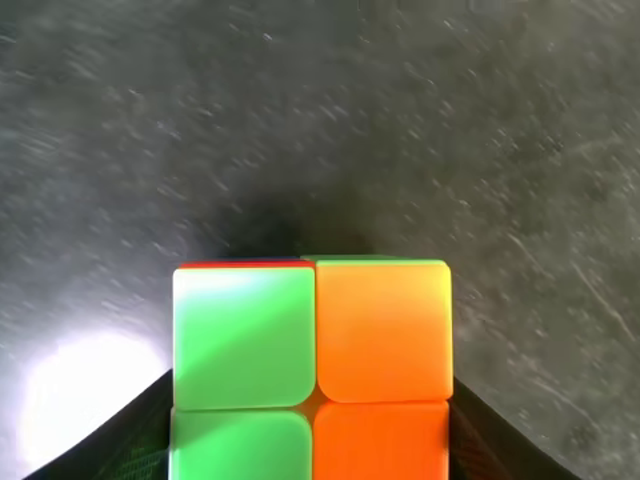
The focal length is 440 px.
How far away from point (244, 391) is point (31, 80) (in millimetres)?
100

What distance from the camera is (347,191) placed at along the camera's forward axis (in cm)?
12.3

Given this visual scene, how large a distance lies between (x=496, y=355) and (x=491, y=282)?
22mm

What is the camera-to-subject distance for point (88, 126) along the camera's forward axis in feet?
0.377

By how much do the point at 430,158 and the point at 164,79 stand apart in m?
0.076

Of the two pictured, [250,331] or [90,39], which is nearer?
[250,331]

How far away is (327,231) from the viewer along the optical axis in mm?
123

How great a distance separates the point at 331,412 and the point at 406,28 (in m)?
0.104

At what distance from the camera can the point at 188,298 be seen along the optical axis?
0.252ft

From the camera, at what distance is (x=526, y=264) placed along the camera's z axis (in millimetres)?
130

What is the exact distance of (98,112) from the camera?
0.115m

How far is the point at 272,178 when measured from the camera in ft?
0.396

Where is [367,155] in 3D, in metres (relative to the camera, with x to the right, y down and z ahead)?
(0.013, -0.024, 0.123)

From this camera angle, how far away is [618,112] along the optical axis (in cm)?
13.2

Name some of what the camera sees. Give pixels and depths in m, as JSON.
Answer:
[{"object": "black table", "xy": [88, 134], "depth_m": 0.115}]

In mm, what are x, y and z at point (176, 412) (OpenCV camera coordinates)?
(-25, 30, 75)
